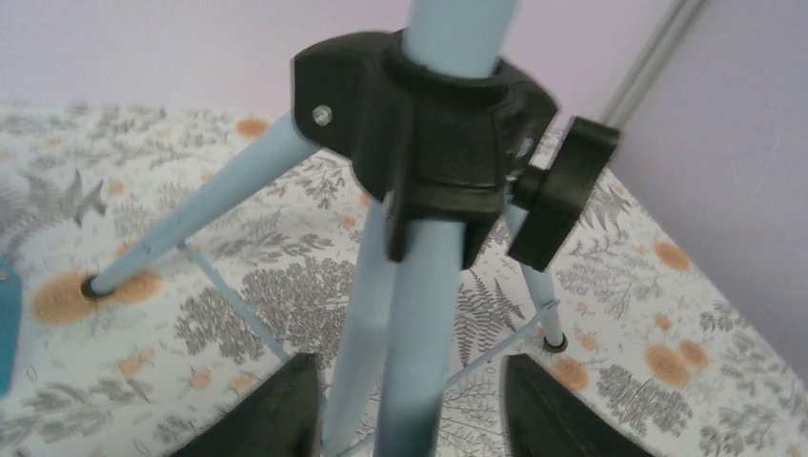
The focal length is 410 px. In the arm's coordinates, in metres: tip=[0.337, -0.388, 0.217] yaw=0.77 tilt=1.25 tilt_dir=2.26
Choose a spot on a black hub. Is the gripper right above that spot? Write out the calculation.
Black hub: at (438, 133)
Spot straight below the gripper: (413, 376)
Offset right in the picture ≈ -0.007 m, ignoring height (the point only appears right of the landing spot because of the viewpoint)
Offset up in the picture ≈ 0.022 m
Picture right, in the arm's axes = (cos(yaw), sin(yaw)) = (cos(0.77), sin(0.77)) = (0.718, 0.696)
Picture up, in the arm's axes = (-sin(yaw), cos(yaw)) = (-0.696, 0.718)
Move = offset right * picture right + offset up * picture up = -0.007 * (0.718, 0.696) + 0.022 * (-0.696, 0.718) = (-0.020, 0.011) m
New position = tip + move = (0.337, -0.388) + (-0.020, 0.011) = (0.317, -0.377) m
Length of the move = sqrt((-0.020)^2 + 0.011^2) = 0.023 m
Lined up (within 0.02 m)? 0.023 >= 0.02, so no
